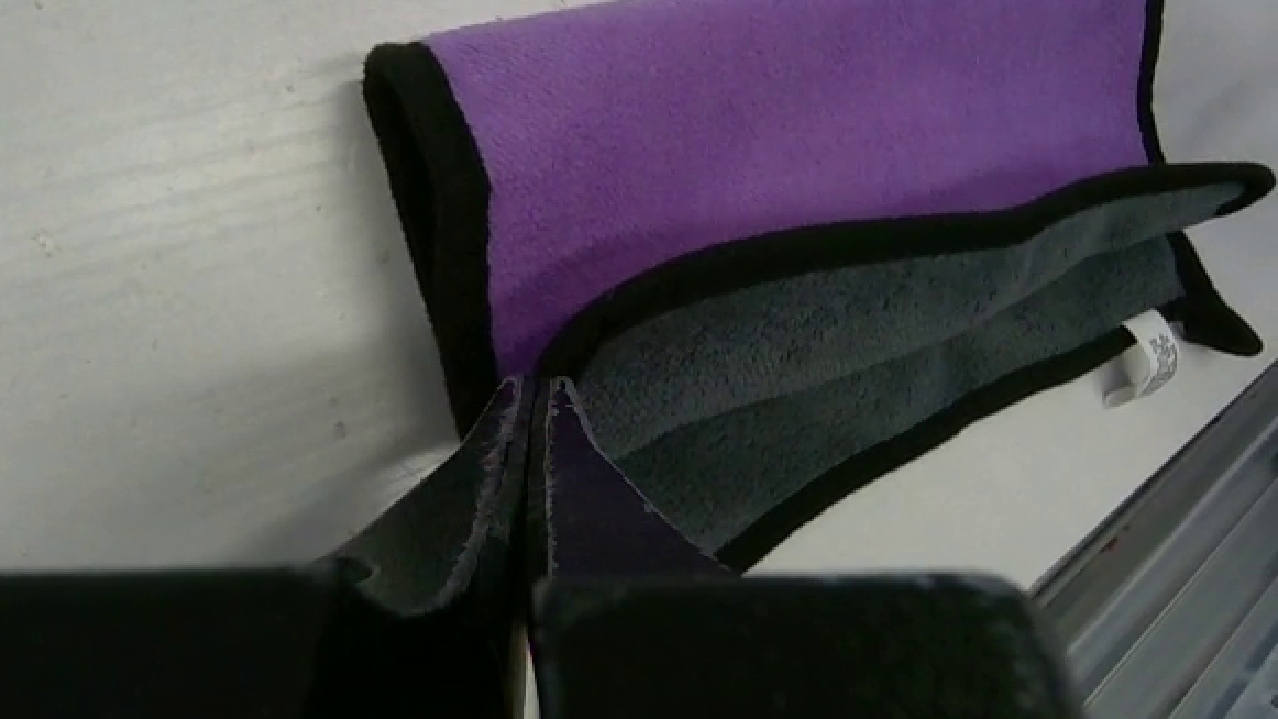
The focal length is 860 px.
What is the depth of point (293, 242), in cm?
17.2
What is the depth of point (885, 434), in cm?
23.5
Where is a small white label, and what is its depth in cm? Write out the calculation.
Location: (1153, 361)
Edge pixels: (1137, 399), (1158, 313)
Apparent size = √((1158 - 1137)² + (399 - 313)²) = 89 px
Physical size ≈ 3.1 cm
Distance = focal length × physical size / apparent size = 860 × 3.1 / 89 = 30.0 cm
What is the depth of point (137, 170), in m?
0.160
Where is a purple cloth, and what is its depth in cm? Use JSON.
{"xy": [658, 128], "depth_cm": 19.4}
